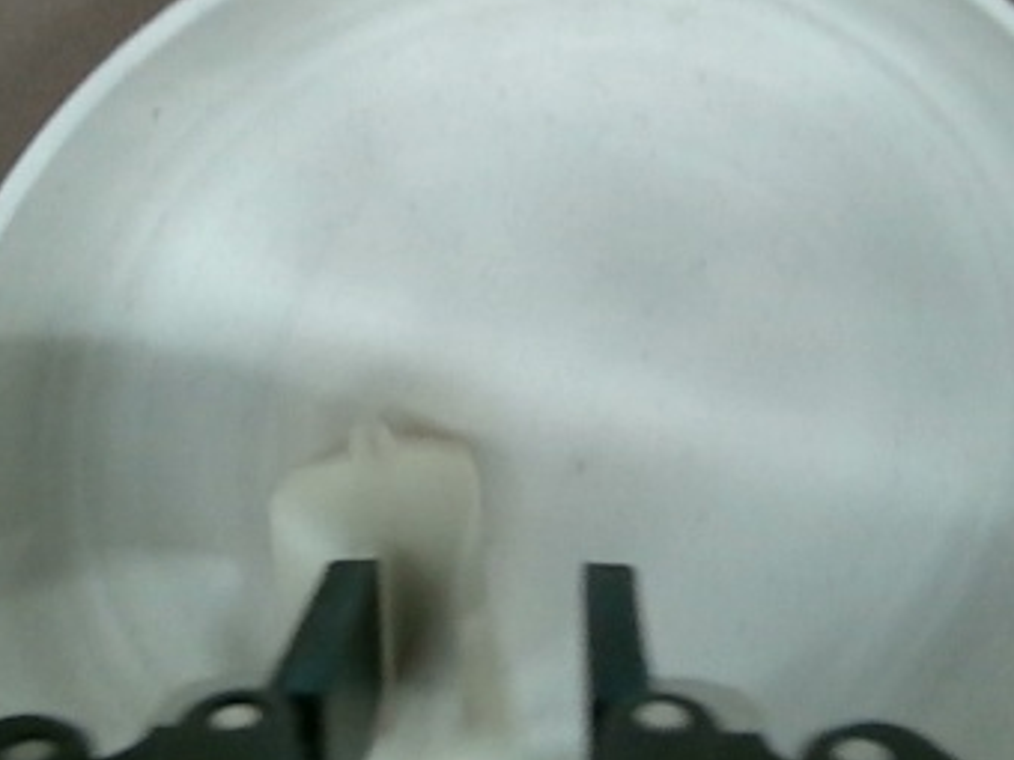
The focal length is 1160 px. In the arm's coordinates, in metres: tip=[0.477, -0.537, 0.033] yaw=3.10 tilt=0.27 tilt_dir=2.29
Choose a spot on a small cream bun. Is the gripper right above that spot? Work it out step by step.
Small cream bun: pixel (395, 526)
Where the gripper would land: (471, 652)
Offset right in the picture ≈ -0.010 m
Offset up in the picture ≈ 0.017 m
Picture right, in the arm's axes = (cos(yaw), sin(yaw)) = (cos(3.10), sin(3.10)) = (-0.999, 0.042)
Picture up, in the arm's axes = (-sin(yaw), cos(yaw)) = (-0.042, -0.999)
Move = offset right × picture right + offset up × picture up = -0.010 × (-0.999, 0.042) + 0.017 × (-0.042, -0.999) = (0.009, -0.017) m
Target = tip + move = (0.477, -0.537) + (0.009, -0.017) = (0.486, -0.554) m
Length of the move = √(0.009² + (-0.017)²) = 0.019 m
Lined up (within 0.02 m)? 0.019 < 0.02, so yes
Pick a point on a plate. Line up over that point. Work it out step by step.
Plate: pixel (782, 260)
Where the gripper would land: (471, 652)
Offset right in the picture ≈ 0.054 m
Offset up in the picture ≈ 0.050 m
Picture right, in the arm's axes = (cos(yaw), sin(yaw)) = (cos(3.10), sin(3.10)) = (-0.999, 0.042)
Picture up, in the arm's axes = (-sin(yaw), cos(yaw)) = (-0.042, -0.999)
Move = offset right × picture right + offset up × picture up = 0.054 × (-0.999, 0.042) + 0.050 × (-0.042, -0.999) = (-0.056, -0.048) m
Target = tip + move = (0.477, -0.537) + (-0.056, -0.048) = (0.421, -0.585) m
Length of the move = √((-0.056)² + (-0.048)²) = 0.074 m
Lined up before moving (within 0.02 m)? 0.074 ≥ 0.02, so no
